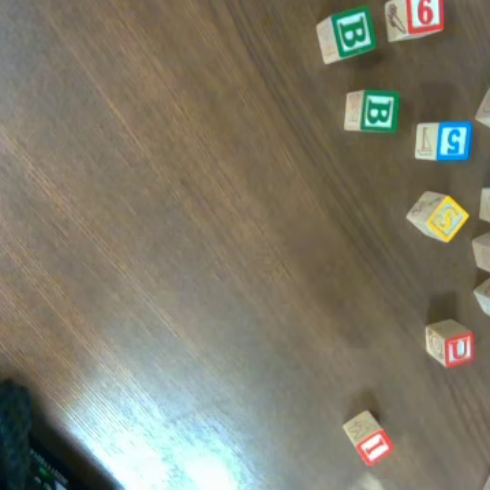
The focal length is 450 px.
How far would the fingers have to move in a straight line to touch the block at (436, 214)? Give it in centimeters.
Something like 32.2 centimeters.
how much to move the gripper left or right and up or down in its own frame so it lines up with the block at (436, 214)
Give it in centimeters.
The gripper should go 15.7 centimeters to the right and 6.7 centimeters down.
